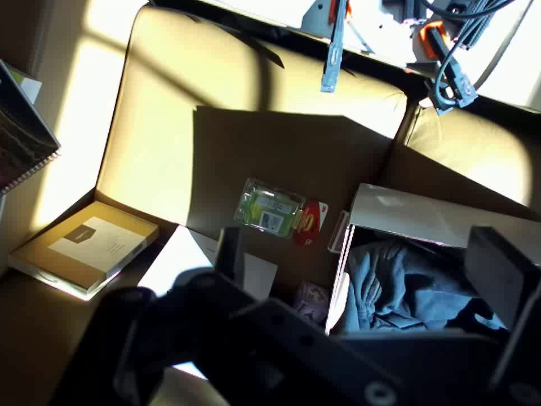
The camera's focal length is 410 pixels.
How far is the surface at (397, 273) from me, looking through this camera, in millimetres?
673 mm.
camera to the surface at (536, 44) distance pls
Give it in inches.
20.1 in.
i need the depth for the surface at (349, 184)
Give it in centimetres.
83.8 cm.
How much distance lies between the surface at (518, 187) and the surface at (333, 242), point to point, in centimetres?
37.0 cm.
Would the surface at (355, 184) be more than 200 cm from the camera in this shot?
No.
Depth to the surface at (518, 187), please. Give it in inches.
31.0 in.
